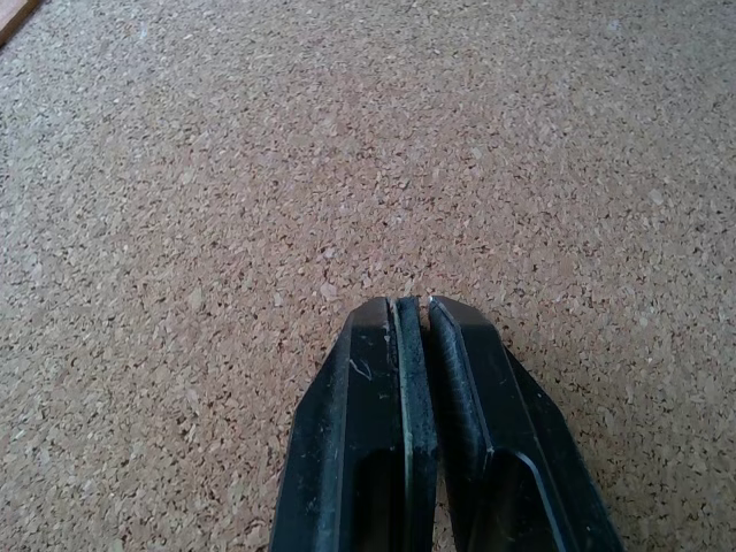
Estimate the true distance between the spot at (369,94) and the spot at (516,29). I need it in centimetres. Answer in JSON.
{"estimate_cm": 5.6}
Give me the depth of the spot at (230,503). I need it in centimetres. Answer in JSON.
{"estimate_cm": 9.2}
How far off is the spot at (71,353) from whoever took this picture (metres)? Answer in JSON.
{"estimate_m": 0.108}
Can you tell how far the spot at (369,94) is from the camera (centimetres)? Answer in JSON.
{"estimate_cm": 13.9}
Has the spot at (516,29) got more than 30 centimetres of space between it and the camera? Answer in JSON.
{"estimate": false}
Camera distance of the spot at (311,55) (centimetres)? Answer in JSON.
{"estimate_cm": 14.8}
